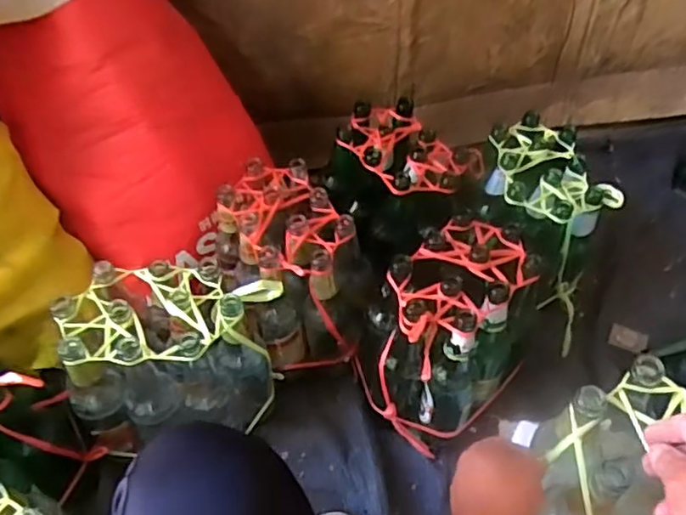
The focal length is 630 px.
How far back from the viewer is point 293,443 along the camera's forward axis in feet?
3.154

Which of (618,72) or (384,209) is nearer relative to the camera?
(384,209)

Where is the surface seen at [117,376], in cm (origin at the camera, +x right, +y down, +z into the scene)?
(-28.3, 14.9, 79.2)

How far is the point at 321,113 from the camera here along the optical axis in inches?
47.11

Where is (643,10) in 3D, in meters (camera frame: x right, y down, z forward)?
(0.551, -0.452, 1.157)

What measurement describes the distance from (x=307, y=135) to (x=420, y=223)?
347mm

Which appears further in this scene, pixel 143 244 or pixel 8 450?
pixel 143 244

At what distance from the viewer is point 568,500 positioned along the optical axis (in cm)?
55.6

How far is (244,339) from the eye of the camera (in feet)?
2.652

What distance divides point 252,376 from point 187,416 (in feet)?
0.353

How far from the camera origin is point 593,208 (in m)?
0.916

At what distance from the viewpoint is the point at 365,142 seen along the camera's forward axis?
3.224ft

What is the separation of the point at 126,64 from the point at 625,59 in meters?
0.931

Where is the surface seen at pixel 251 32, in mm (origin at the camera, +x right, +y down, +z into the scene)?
(-152, -373, 1048)

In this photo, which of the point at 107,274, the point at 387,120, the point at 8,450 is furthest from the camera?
the point at 387,120

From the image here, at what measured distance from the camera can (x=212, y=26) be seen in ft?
3.434

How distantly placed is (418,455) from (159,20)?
0.716 m

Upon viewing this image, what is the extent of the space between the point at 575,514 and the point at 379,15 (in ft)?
2.663

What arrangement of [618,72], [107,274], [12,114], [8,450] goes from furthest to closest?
[618,72] > [12,114] > [107,274] > [8,450]

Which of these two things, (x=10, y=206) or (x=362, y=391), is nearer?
(x=10, y=206)

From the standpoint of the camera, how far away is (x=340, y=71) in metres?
1.126

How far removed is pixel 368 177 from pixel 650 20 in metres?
0.642

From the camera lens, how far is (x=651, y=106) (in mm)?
1290
